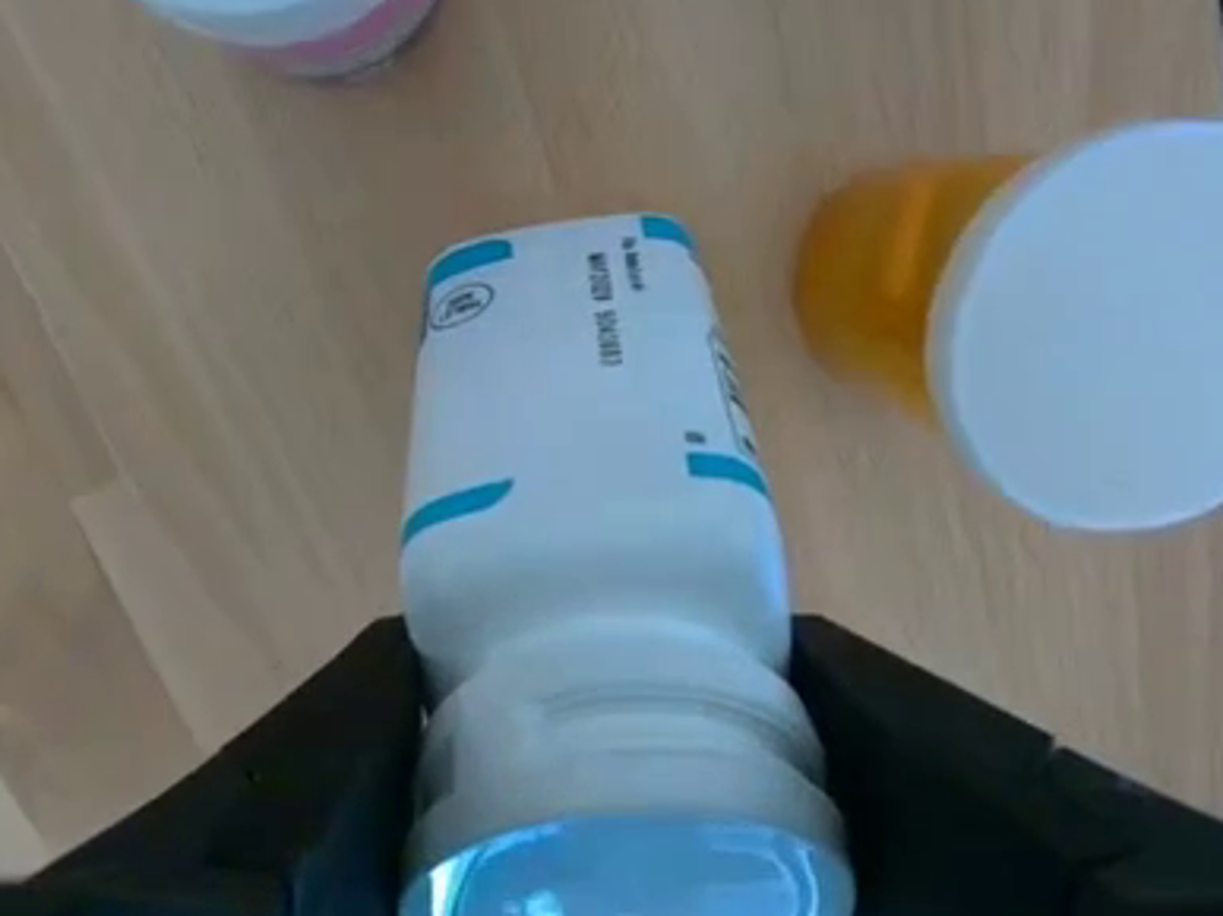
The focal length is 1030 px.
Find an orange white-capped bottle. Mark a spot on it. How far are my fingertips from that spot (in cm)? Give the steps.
Where the fingertips would meet: pixel (590, 680), depth: about 10.9 cm
Orange white-capped bottle: pixel (1082, 304), depth: about 10.8 cm
Forward = object depth - fingertip depth = 10.8 - 10.9 = -0.1 cm
Right of the fingertips: about 5.2 cm
Down from the fingertips: about -4.0 cm
Straight-line distance = sqrt(forward^2 + right^2 + down^2) = sqrt((-0.1)^2 + 5.2^2 + (-4.0)^2) = 6.6 cm
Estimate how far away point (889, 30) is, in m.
0.161
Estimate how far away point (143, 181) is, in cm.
16.4
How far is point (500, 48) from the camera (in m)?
0.160
